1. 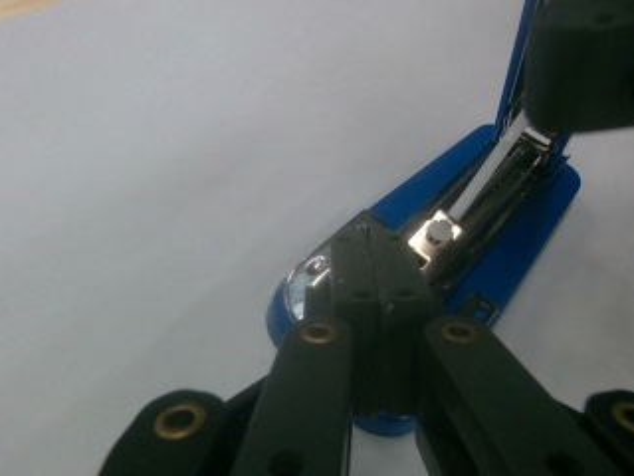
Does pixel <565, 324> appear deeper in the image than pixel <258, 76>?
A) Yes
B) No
B

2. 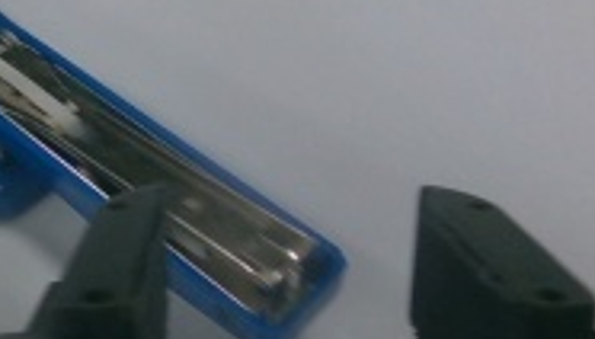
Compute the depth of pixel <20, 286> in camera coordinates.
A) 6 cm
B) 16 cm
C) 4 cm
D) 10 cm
B

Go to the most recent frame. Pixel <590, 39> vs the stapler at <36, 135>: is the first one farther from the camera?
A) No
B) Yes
B

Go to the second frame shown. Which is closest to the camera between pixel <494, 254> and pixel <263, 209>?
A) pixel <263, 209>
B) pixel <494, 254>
B

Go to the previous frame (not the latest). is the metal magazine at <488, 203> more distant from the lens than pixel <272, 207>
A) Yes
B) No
B

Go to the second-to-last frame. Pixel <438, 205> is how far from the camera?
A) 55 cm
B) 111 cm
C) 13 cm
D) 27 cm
C

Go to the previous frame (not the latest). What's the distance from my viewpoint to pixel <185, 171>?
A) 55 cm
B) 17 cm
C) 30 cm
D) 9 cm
B

